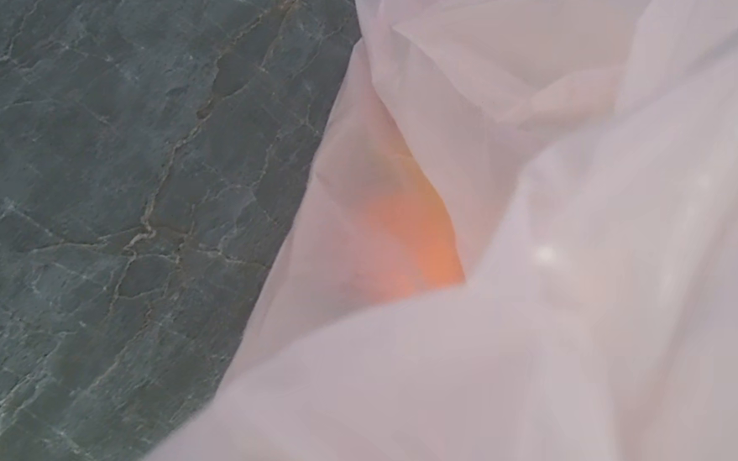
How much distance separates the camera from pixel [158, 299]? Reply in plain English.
Pixel [158, 299] lies at roughly 27.0 centimetres from the camera.
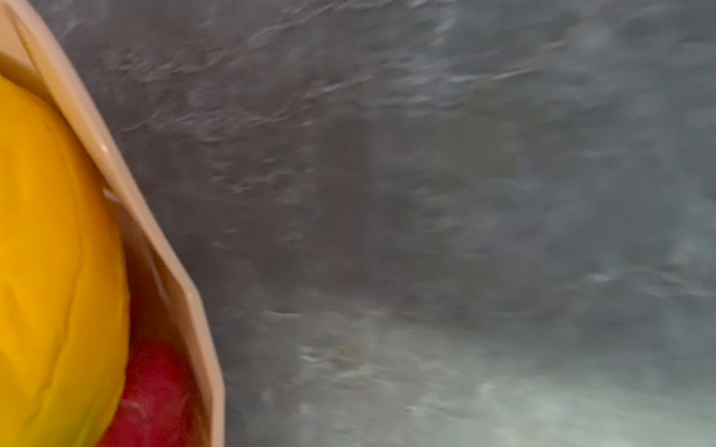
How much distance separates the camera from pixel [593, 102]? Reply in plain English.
Pixel [593, 102] lies at roughly 12.5 centimetres from the camera.
